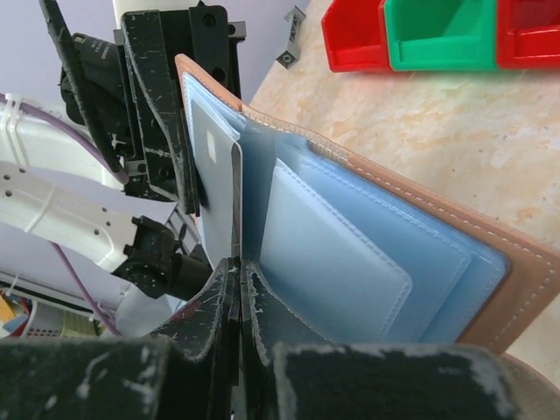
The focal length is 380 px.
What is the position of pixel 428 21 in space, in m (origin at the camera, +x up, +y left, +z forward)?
(0.200, -0.157, 0.414)

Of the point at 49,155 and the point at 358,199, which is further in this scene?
the point at 49,155

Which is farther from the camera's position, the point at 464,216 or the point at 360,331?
the point at 360,331

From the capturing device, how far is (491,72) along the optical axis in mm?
361

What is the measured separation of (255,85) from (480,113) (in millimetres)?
539

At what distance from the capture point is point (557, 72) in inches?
12.40

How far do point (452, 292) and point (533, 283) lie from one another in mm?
15

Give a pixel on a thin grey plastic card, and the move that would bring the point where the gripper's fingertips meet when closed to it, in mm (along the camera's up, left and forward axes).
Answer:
[234,206], offset (23, 1, -6)

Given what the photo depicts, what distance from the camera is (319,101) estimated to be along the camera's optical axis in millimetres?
568

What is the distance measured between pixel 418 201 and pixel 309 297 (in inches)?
2.12

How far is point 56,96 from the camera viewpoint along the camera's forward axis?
0.647m

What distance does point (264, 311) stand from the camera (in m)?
0.090

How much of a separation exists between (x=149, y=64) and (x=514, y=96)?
0.300m

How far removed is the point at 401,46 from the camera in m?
0.402

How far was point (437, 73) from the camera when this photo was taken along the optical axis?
412 millimetres

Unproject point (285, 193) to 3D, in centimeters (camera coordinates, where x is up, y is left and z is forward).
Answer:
(0.5, -0.2, 11.9)

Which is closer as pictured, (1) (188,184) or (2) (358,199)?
(2) (358,199)

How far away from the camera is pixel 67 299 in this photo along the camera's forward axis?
75.1cm
